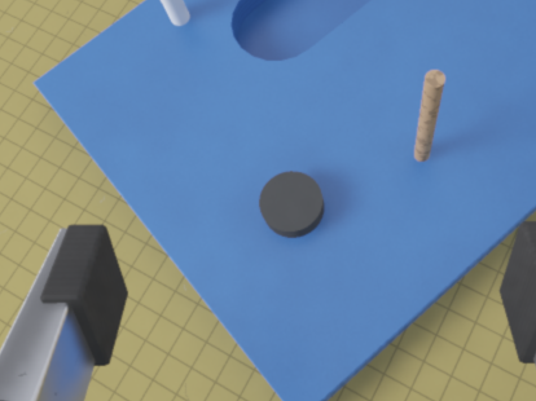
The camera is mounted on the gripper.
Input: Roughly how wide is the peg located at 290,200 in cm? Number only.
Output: 2.1
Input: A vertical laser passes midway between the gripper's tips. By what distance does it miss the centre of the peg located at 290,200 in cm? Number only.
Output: 4.0
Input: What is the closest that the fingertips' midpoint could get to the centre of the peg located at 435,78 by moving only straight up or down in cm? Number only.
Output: 6.3
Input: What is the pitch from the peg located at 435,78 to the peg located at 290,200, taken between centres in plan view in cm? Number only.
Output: 4.8
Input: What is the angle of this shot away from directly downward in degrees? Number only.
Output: 21
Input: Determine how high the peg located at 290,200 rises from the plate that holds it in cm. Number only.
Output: 0.8
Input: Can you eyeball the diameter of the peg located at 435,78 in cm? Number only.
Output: 0.5
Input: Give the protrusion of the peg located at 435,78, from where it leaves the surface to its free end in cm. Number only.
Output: 5.2
